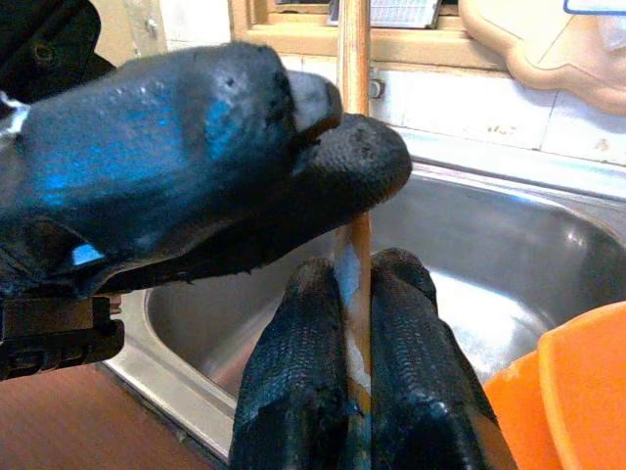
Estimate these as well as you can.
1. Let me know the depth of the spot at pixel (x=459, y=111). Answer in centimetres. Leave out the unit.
52
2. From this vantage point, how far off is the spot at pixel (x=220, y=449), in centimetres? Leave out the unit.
19
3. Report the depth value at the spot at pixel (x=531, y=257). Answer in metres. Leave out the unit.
0.44
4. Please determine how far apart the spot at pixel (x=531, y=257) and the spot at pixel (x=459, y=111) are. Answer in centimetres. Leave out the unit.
21
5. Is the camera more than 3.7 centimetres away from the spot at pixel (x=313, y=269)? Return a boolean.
True
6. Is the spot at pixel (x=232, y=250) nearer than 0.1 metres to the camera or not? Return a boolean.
True
